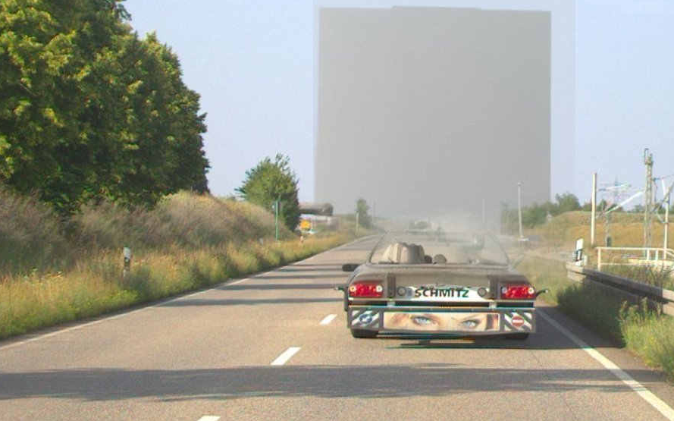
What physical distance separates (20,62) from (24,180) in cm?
349

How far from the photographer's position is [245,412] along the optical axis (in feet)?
68.7

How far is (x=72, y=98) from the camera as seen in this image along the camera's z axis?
62.2 metres

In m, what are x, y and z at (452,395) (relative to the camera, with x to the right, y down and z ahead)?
(1.05, 1.67, 23.56)

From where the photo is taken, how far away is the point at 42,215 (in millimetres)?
67829

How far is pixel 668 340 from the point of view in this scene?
29.8 meters

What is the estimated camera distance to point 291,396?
23.0 meters

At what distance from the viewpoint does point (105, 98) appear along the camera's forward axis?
62.8m

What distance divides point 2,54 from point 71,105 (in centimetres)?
208

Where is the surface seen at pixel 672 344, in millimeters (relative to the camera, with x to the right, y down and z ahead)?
(3637, 1441, 28060)

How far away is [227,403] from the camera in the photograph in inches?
865

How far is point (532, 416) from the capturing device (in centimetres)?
2102

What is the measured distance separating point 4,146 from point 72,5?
3690mm

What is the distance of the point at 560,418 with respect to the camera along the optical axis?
20.6m

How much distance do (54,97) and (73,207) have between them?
14.0 meters

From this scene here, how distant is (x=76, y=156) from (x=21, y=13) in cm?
467

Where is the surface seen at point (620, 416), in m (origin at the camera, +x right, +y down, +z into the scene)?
(2.32, 1.68, 21.17)
